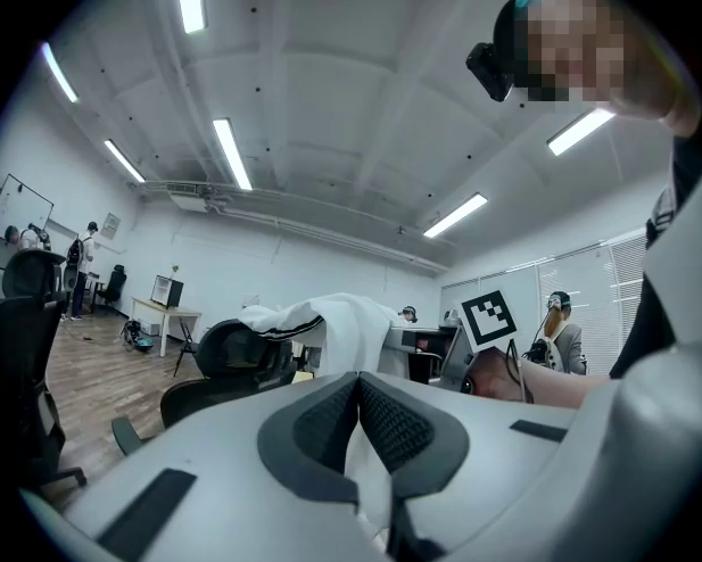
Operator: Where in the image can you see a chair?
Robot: 226,358
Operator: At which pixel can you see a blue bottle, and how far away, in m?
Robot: Blue bottle not visible
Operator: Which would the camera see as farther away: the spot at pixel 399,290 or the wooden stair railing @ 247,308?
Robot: Can't see any wooden stair railing
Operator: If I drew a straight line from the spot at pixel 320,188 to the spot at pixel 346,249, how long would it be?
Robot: 1.54 m
